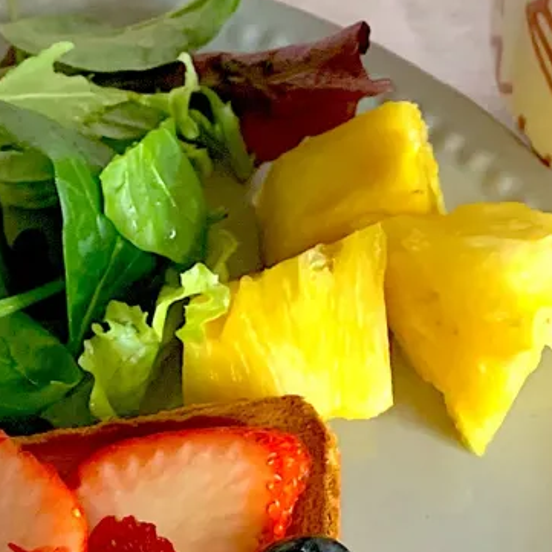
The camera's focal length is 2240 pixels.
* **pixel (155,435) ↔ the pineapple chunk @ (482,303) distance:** 5 cm
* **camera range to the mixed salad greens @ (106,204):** 33 cm
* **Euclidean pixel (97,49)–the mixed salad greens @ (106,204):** 4 cm
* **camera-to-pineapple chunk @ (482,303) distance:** 33 cm
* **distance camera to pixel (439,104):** 37 cm
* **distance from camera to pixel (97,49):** 36 cm
